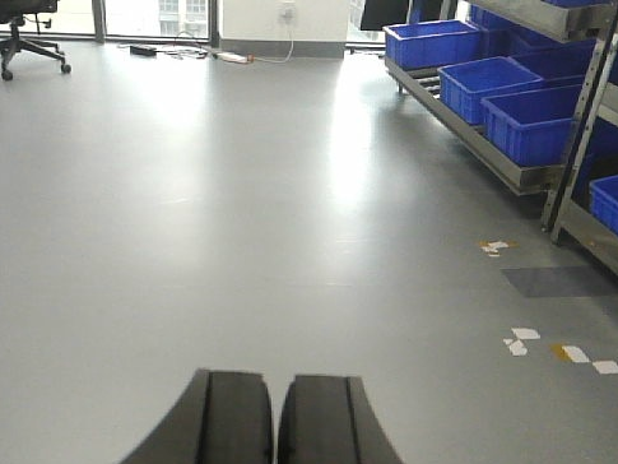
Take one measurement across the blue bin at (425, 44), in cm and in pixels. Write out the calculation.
Physical size ≈ 51.7 cm
Endpoints: (386, 49), (483, 38)
Apparent size = √((483 − 386)² + (49 − 38)²) = 98 px
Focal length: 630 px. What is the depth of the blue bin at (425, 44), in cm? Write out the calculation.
Distance from the camera = focal length × physical size ÷ apparent size = 630 × 51.7 ÷ 98 = 332.4 cm
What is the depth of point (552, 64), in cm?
295.5
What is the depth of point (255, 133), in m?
3.053
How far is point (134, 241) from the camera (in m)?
2.113
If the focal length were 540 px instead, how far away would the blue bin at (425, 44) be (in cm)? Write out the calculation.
Distance from the camera = focal length × physical size ÷ apparent size = 540 × 51.7 ÷ 98 = 284.9 cm
